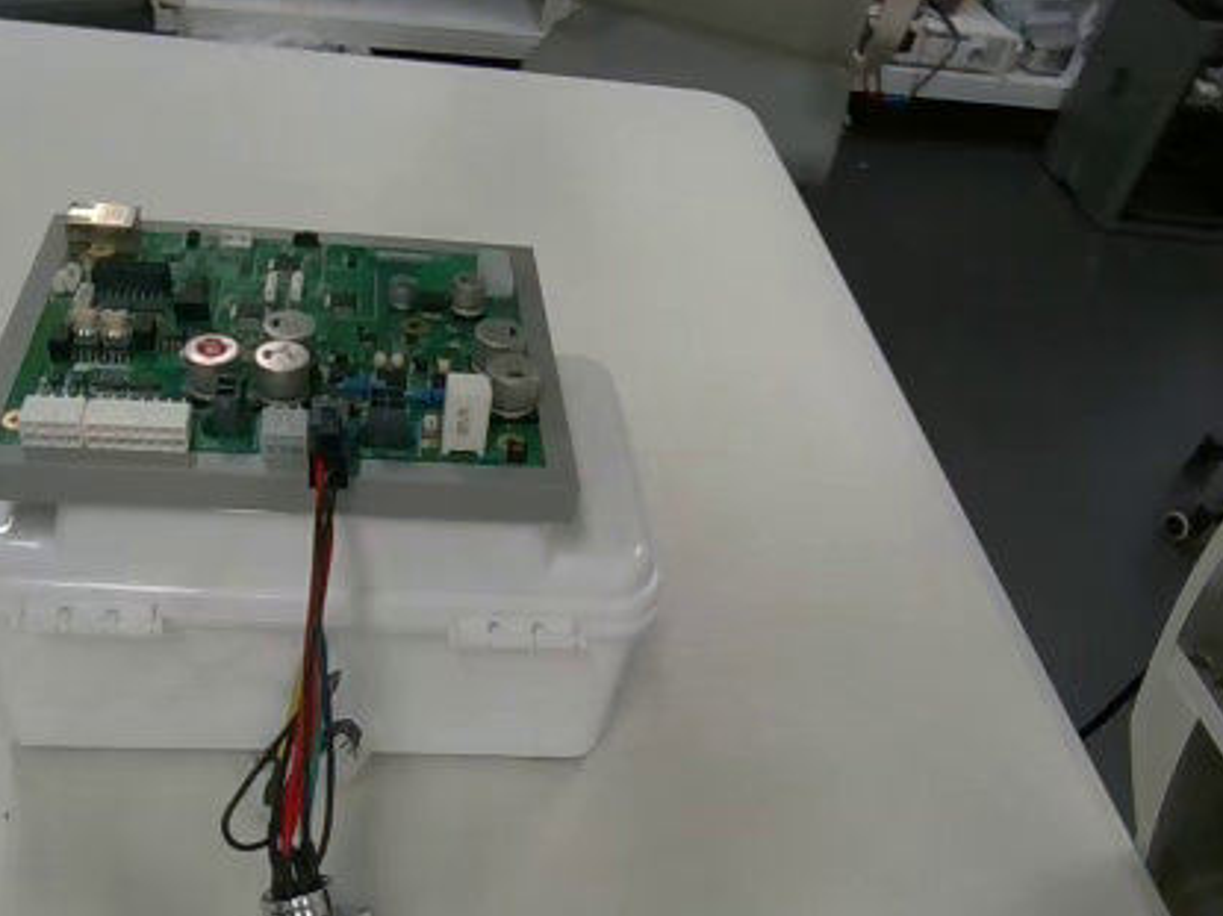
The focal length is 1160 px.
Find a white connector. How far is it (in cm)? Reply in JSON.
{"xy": [39, 419], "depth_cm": 36.1}
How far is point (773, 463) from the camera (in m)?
0.669
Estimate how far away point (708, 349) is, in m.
0.751
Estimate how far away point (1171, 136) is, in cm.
250.5
